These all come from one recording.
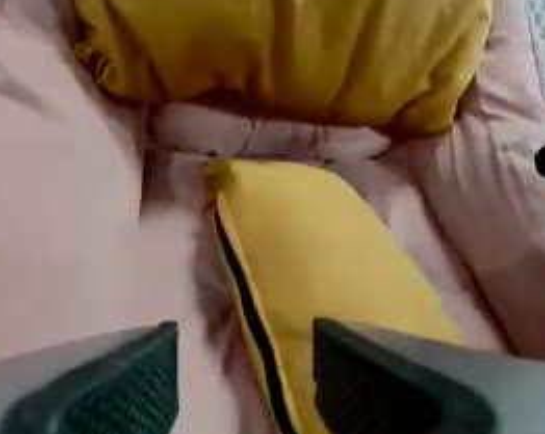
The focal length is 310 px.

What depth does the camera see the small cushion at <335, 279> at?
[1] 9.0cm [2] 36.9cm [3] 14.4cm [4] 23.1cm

[4] 23.1cm

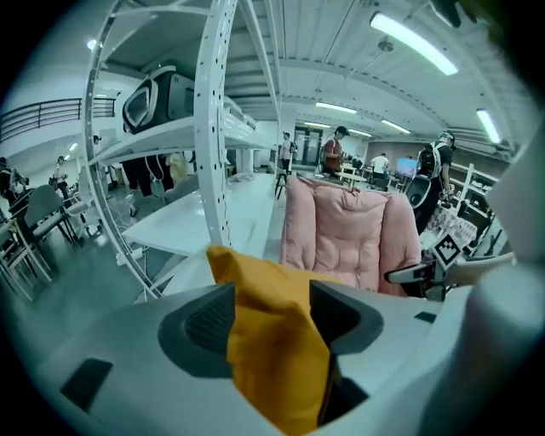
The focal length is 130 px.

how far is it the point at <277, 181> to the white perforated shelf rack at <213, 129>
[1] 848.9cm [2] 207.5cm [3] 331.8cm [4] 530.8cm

[2] 207.5cm

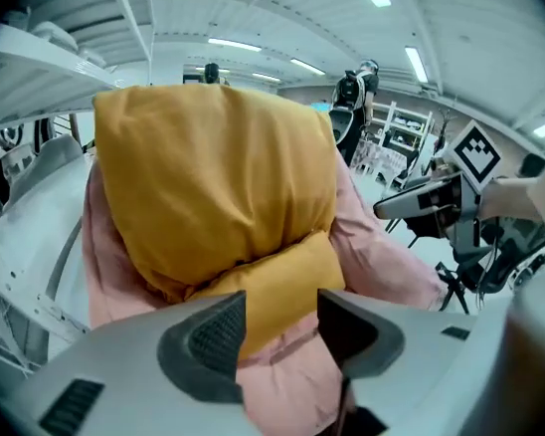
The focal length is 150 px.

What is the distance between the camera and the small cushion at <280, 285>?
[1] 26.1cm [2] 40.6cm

[1] 26.1cm

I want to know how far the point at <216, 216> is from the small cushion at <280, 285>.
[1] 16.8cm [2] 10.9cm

[1] 16.8cm

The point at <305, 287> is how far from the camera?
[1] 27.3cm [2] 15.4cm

[1] 27.3cm

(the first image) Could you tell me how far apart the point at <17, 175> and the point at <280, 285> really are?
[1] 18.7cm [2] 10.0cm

[1] 18.7cm

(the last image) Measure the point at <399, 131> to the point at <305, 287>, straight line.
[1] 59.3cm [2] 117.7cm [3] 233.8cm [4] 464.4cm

[4] 464.4cm

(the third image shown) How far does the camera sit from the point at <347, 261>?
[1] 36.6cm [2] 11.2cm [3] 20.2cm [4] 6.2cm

[1] 36.6cm

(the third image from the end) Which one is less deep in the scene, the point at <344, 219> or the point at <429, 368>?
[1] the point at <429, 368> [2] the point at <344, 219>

[1] the point at <429, 368>

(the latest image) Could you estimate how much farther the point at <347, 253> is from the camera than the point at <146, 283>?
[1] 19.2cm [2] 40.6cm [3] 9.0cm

[1] 19.2cm

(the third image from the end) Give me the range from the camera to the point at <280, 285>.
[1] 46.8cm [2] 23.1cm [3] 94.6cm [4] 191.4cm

[2] 23.1cm

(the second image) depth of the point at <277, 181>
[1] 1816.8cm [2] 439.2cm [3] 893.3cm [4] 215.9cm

[4] 215.9cm

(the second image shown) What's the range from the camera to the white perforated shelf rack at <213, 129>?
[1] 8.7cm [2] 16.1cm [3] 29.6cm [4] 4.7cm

[2] 16.1cm

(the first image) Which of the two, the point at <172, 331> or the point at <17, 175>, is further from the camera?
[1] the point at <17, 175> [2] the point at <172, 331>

[1] the point at <17, 175>

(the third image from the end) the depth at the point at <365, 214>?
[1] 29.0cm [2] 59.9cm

[1] 29.0cm

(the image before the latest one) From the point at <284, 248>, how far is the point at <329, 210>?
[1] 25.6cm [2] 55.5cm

[1] 25.6cm

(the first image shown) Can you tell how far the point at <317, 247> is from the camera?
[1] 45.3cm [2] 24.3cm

[2] 24.3cm

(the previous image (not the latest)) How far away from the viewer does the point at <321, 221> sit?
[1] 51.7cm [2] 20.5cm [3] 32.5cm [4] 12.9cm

[1] 51.7cm

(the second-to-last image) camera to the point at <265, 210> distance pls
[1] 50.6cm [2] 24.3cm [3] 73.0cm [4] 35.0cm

[3] 73.0cm

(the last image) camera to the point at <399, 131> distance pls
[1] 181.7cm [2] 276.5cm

[2] 276.5cm

